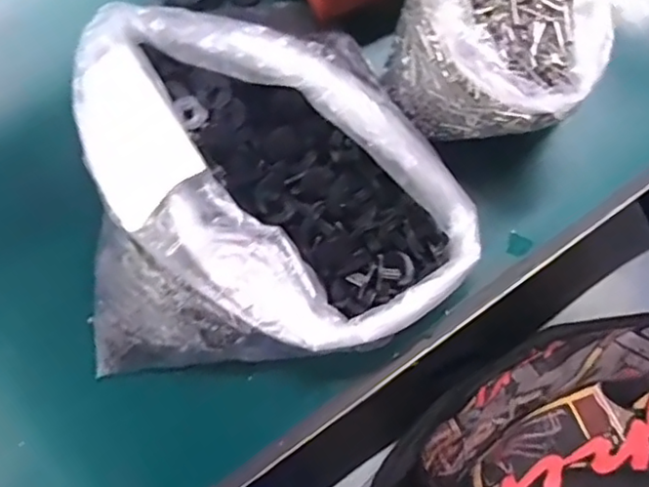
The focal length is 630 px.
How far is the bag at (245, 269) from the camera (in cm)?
34.6
